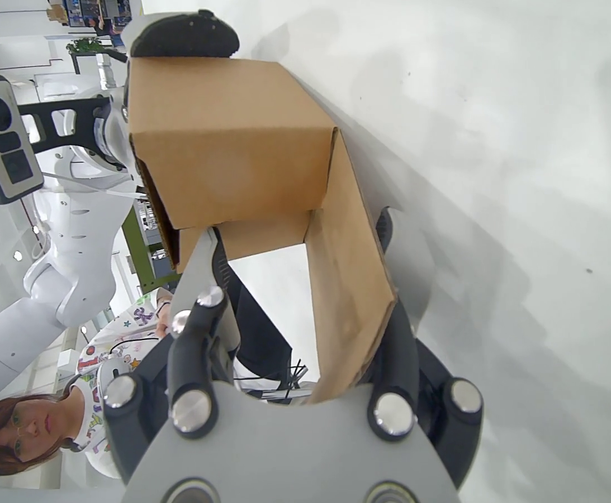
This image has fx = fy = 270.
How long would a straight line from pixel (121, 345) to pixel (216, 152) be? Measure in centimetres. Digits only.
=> 86.9
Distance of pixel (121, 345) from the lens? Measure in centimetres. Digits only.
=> 74.4
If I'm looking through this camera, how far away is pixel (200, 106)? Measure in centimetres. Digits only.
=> 9.5
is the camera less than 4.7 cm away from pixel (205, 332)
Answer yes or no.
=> no
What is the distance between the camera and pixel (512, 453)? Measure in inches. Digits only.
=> 4.1
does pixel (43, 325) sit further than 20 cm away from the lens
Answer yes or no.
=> yes
